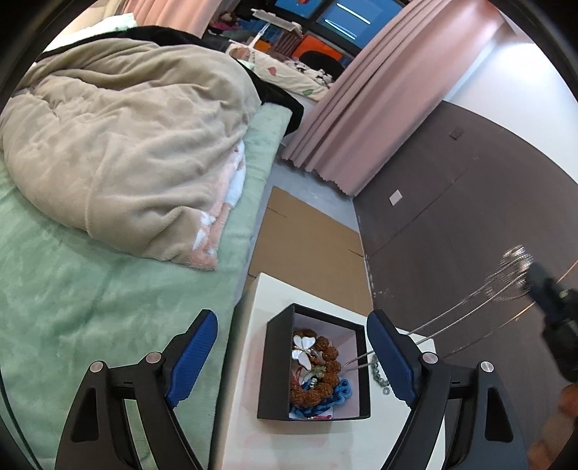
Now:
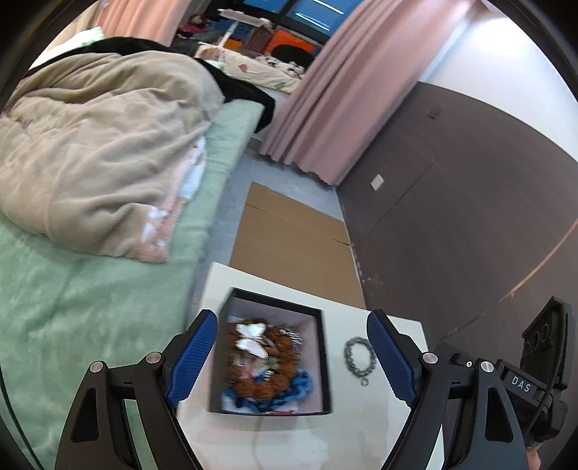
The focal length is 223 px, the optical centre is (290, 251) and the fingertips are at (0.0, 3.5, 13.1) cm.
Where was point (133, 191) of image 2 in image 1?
[182, 193]
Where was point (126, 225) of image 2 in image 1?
[176, 229]
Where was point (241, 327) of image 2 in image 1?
[297, 339]
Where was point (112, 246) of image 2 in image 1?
[158, 250]
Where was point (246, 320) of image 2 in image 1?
[296, 331]
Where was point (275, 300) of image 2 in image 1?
[325, 315]
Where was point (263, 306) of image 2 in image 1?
[315, 320]
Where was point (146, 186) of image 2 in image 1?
[194, 189]
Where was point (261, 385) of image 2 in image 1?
[311, 393]
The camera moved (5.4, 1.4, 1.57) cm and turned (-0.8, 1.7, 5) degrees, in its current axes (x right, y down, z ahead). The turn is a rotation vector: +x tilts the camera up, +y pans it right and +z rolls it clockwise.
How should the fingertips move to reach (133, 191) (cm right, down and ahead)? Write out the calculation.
Match in image 1: (182, 193)
Lens distortion: too large to triangulate
Depth by eye ≈ 22.4 cm
Right of the camera ≈ -20.1 cm
Down from the camera ≈ -7.7 cm
Offset = (right, down, depth) - fingertips = (-20.1, -7.7, 22.4) - (0.0, 3.5, 13.1) = (-20.1, -11.2, 9.3) cm
Between the fingers? no
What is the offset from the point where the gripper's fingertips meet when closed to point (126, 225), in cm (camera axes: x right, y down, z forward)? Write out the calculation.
Match in image 1: (176, 229)
Lens distortion: too large to triangulate
Depth by eye ≈ 20.9 cm
Right of the camera ≈ -19.3 cm
Down from the camera ≈ -3.0 cm
Offset = (right, down, depth) - fingertips = (-19.3, -3.0, 20.9) - (0.0, 3.5, 13.1) = (-19.3, -6.5, 7.8) cm
Between the fingers? no
